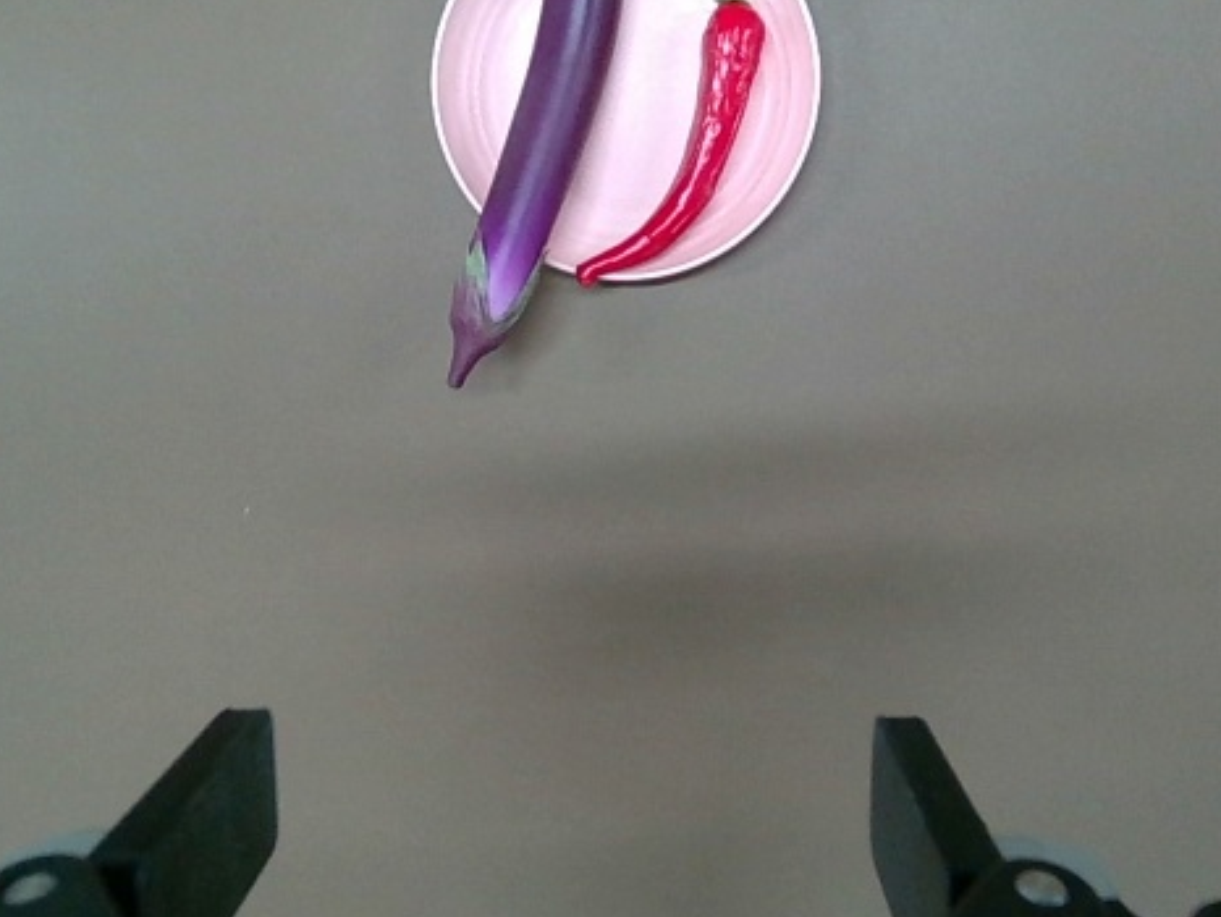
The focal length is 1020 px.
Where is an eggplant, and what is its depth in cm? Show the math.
Pixel: (567, 72)
Endpoints: (509, 134), (579, 154)
Span in pixels = √((579 - 509)² + (154 - 134)²) = 73 px
True span ≈ 3.6 cm
Distance from the camera = focal length · true span / span in pixels = 1020 · 3.6 / 73 = 50.3 cm
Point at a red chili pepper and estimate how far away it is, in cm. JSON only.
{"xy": [734, 27], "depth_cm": 49.8}
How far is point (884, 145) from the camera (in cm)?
52.5
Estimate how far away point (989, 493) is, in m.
0.540
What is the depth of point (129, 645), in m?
0.601
